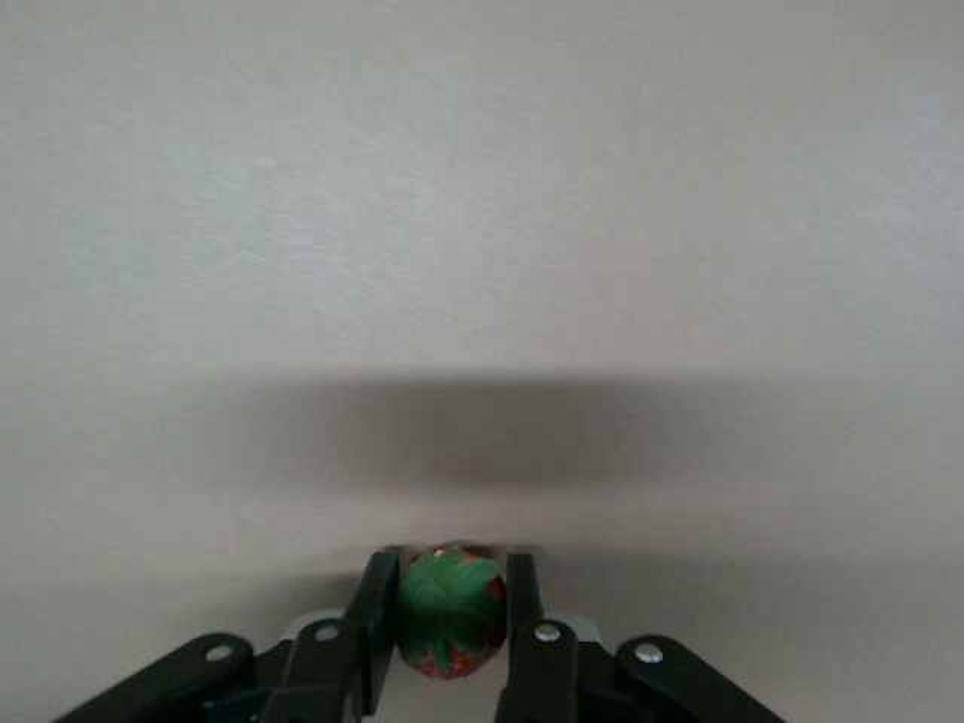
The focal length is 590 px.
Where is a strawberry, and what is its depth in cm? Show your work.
Location: (448, 618)
Edges: (449, 546), (449, 678)
Apparent size = 678 - 546 = 132 px
True size ≈ 3.0 cm
Depth = focal length × true size / apparent size = 590 × 3.0 / 132 = 13.4 cm
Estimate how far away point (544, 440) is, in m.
0.16
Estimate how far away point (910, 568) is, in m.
0.17
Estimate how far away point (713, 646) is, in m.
0.17
